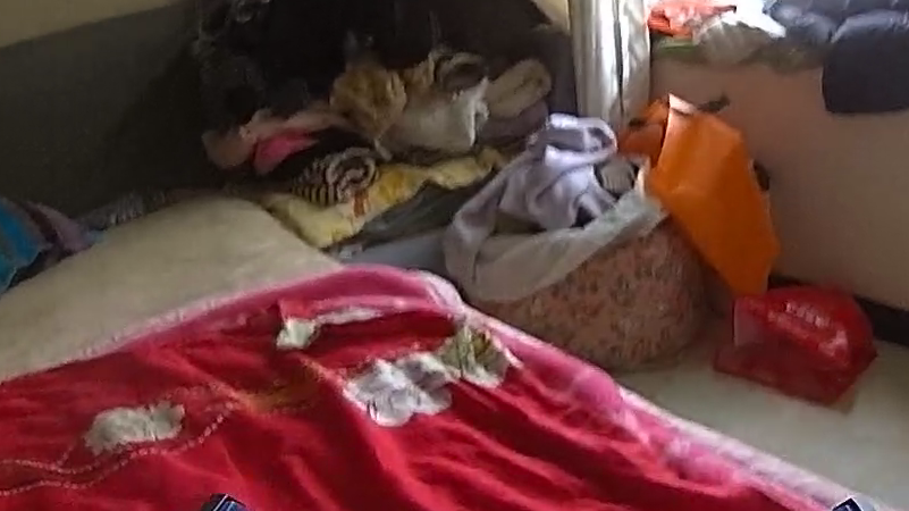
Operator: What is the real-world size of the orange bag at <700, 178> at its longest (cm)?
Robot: Maybe 47.4 cm.
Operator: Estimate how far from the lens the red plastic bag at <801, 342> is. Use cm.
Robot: Roughly 141.7 cm.
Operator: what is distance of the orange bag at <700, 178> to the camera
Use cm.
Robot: Depth: 147.8 cm.
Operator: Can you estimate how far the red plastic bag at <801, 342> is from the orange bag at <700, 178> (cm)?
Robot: Approximately 41.6 cm.
